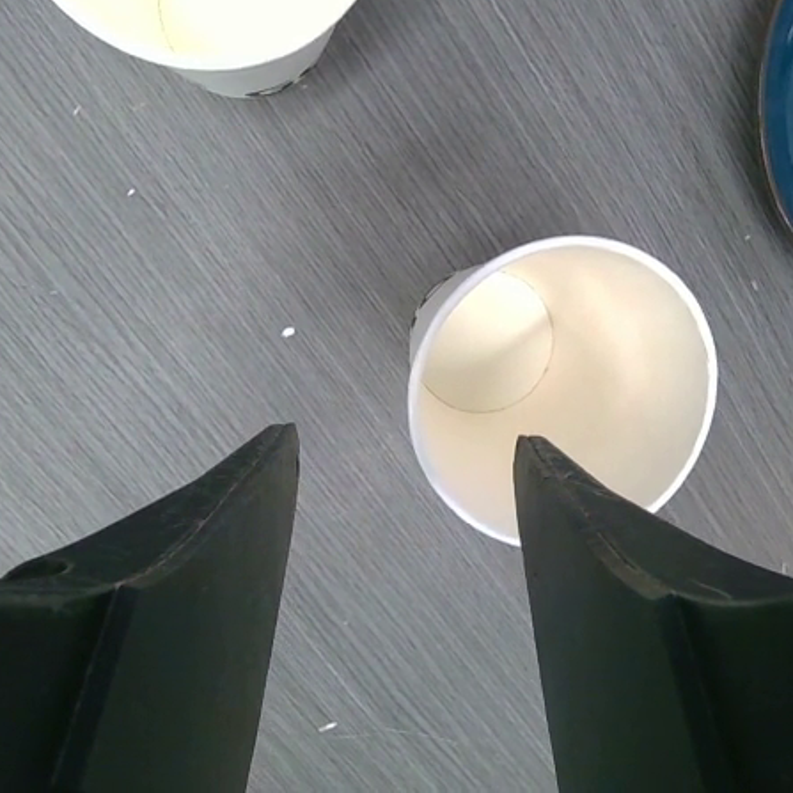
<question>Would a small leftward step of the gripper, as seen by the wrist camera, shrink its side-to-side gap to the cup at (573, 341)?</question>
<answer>No.</answer>
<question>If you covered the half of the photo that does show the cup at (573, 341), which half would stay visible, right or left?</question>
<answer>Left.</answer>
